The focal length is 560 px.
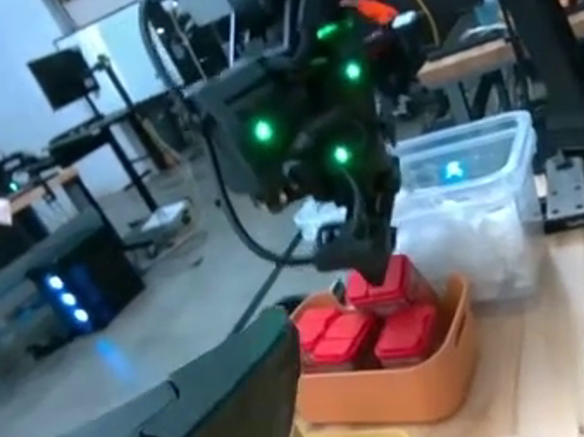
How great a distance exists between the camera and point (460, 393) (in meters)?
0.51

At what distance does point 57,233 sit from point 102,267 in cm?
46.3

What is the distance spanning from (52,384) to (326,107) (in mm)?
3344

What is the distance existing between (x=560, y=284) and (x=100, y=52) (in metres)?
5.14

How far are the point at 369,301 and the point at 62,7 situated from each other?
594.6 cm

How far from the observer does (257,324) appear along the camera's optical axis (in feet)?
0.32

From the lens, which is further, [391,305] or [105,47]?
[105,47]

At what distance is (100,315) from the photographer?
12.302ft

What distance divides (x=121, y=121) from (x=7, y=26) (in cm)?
138.4

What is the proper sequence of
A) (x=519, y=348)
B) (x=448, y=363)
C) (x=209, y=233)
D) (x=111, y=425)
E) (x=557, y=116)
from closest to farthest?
(x=111, y=425) < (x=448, y=363) < (x=519, y=348) < (x=557, y=116) < (x=209, y=233)

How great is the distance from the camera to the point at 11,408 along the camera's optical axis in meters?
3.24

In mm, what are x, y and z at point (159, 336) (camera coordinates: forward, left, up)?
(3233, 714, -656)

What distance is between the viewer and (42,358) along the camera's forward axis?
3743 millimetres

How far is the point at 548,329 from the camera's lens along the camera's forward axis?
0.54 meters

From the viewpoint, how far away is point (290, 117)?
37.6 cm

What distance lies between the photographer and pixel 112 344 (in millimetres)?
3428

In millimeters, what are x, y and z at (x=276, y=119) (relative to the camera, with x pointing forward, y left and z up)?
(370, 8, 64)

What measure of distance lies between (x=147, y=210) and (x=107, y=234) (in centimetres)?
129.9

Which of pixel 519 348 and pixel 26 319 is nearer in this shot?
pixel 519 348

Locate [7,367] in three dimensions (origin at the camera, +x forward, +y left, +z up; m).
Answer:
(3.842, 1.767, -0.950)

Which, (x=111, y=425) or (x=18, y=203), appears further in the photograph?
(x=18, y=203)

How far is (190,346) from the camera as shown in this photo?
293.7 centimetres

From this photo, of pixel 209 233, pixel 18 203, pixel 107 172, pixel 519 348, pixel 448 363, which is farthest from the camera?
pixel 107 172
